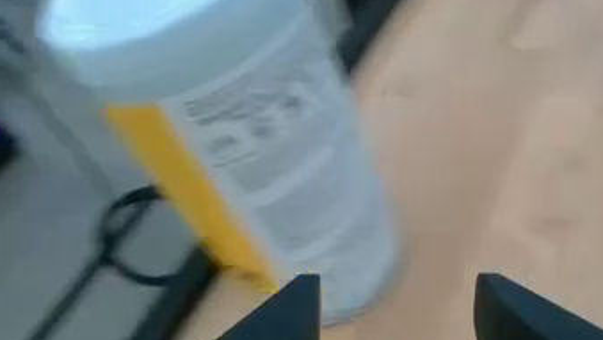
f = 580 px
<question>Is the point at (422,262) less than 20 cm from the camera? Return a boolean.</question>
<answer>False</answer>
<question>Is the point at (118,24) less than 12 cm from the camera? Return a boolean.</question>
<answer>False</answer>
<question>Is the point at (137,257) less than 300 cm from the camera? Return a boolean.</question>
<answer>True</answer>
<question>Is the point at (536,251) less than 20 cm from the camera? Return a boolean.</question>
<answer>False</answer>
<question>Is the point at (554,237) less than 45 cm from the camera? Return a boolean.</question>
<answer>True</answer>
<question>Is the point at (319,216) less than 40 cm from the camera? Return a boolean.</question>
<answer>True</answer>
